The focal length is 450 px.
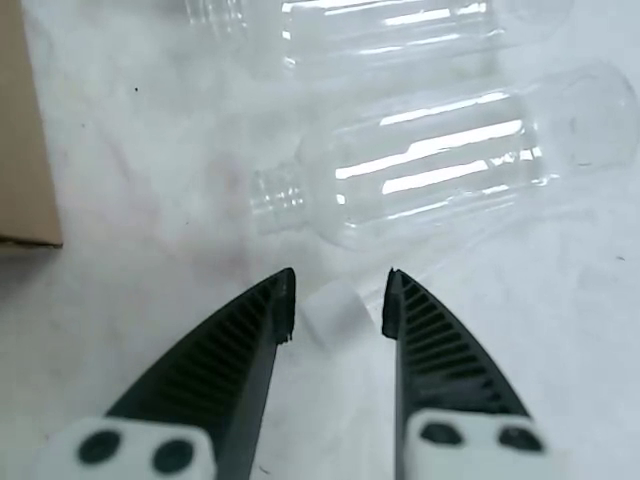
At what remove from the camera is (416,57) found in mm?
173

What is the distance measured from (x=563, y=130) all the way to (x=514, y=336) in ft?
0.282

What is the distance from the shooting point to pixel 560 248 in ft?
0.581

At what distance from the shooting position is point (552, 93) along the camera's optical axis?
18.5cm

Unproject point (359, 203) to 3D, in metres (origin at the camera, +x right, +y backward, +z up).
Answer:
(0.010, -0.161, 0.013)

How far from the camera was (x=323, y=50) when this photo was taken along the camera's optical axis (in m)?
0.166

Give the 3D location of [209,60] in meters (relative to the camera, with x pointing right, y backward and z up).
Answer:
(-0.042, -0.156, 0.062)

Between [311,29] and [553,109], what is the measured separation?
10.2 cm

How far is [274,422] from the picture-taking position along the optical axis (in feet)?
0.481

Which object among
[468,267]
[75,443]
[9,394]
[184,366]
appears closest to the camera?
[75,443]

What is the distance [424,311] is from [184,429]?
6.6 cm

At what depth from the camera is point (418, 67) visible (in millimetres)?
173

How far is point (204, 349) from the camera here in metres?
0.099

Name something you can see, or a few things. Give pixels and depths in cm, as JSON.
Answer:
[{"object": "small white cap", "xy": [335, 313], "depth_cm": 15.5}, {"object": "brown box wall", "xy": [25, 131], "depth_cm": 12.5}]

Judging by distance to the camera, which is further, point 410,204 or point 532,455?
point 410,204

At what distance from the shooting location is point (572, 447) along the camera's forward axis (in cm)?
16.8

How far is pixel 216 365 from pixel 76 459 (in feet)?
0.102

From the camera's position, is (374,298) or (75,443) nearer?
(75,443)
